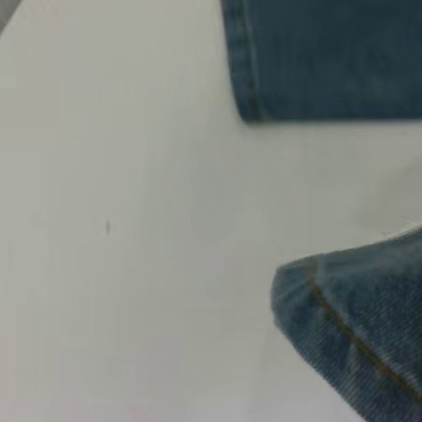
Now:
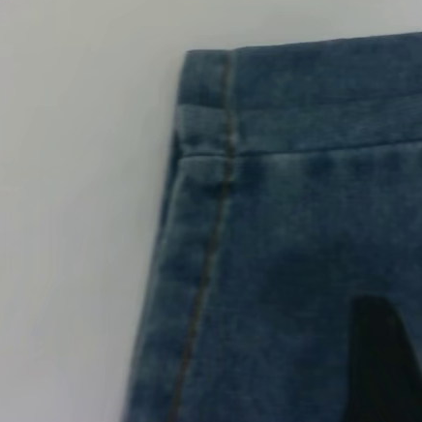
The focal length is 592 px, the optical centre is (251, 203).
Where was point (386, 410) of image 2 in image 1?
on the gripper
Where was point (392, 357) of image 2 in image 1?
on the gripper
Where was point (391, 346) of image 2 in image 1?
on the gripper
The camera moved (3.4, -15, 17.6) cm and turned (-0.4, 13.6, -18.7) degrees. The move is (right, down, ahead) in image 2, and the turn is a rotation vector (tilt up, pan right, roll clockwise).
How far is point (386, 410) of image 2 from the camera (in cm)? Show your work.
In image 1: it moves with the camera, so can't triangulate
Depth ≈ 8.5 cm
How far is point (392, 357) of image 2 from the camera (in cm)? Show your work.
In image 1: it moves with the camera, so can't triangulate
Depth ≈ 10.0 cm
